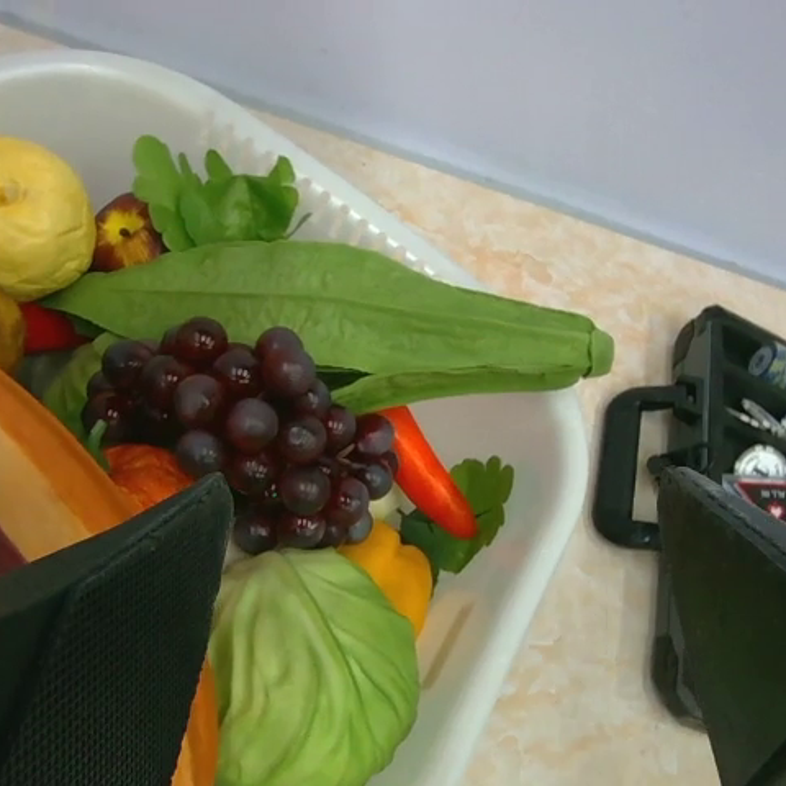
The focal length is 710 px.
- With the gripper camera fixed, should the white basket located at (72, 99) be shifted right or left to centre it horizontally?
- right
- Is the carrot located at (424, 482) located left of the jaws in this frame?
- yes
